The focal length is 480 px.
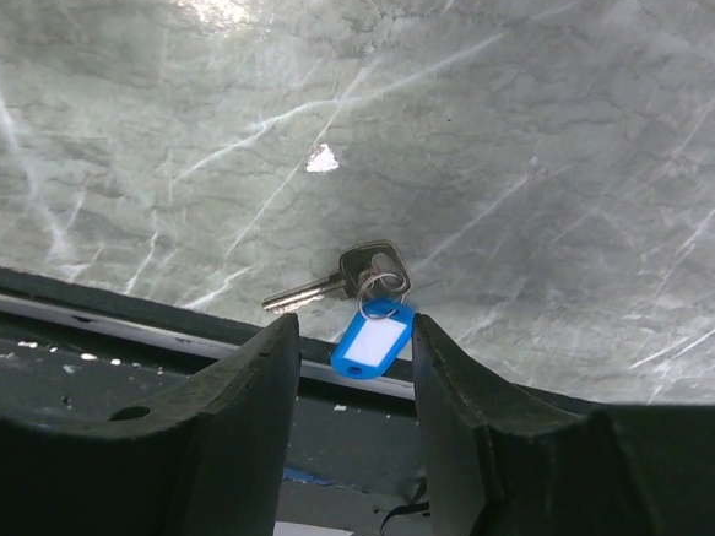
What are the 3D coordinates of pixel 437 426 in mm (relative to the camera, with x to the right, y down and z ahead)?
(15, 30, 91)

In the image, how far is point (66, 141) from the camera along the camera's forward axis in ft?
0.443

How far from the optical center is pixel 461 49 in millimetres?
115

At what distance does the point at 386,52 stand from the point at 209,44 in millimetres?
43

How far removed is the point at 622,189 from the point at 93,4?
0.146m

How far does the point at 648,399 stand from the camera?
0.655 feet

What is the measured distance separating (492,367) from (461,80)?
11.4cm

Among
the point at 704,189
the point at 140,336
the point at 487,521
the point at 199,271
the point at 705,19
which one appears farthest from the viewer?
the point at 140,336

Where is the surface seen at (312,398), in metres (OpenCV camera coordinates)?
(-0.019, 0.055, 0.205)

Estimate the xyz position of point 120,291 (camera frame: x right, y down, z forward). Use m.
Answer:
(-0.083, 0.008, 0.171)

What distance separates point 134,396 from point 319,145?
0.145 m

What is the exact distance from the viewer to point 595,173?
13.4cm

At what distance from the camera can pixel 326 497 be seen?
0.835 ft

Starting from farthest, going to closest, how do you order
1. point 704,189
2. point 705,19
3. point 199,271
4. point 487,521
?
point 199,271
point 704,189
point 705,19
point 487,521

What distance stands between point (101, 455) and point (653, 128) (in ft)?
0.463

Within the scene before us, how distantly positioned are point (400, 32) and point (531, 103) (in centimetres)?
3.8

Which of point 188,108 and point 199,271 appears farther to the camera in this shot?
point 199,271

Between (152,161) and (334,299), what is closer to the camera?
(152,161)

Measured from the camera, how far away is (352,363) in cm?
18.8

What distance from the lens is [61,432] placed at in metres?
0.042

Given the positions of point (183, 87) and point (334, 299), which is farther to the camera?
point (334, 299)

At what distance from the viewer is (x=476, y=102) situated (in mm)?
123

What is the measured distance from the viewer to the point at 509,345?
0.594ft
